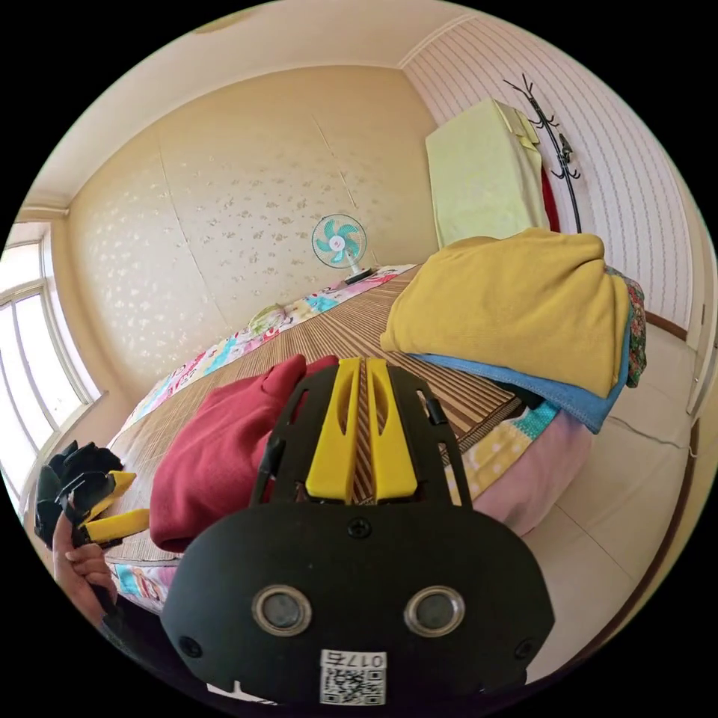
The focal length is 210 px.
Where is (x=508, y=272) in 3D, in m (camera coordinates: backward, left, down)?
(-0.173, -0.159, -0.097)

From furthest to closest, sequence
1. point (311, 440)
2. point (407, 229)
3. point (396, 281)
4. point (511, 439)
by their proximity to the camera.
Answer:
point (407, 229), point (396, 281), point (511, 439), point (311, 440)

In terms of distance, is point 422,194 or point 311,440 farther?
point 422,194

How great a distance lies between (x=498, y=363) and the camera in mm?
174

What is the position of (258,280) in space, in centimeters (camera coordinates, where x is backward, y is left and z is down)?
(-136.0, 71.0, -61.7)

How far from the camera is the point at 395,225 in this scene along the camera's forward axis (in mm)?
1502

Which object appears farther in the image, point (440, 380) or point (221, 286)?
point (221, 286)

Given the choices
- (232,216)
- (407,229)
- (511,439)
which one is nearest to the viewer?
(511,439)

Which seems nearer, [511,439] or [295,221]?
[511,439]

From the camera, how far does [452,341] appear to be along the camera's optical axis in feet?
0.689

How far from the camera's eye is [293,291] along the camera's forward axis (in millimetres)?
1472

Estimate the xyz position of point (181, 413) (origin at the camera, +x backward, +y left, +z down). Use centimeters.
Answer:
(-52.0, 55.5, 15.2)

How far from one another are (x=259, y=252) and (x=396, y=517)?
166.0cm

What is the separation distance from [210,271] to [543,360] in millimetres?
1751

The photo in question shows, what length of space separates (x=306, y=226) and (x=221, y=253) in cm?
64.5

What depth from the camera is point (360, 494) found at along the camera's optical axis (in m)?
0.157

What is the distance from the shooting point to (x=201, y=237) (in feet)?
3.579

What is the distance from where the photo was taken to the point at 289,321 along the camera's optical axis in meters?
1.010

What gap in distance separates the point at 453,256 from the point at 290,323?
83.7 centimetres

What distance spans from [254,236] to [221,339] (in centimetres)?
79.9

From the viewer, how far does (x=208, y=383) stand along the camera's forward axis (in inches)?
26.56

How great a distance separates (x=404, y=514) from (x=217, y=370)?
94.6cm

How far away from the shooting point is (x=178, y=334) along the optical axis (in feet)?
4.165
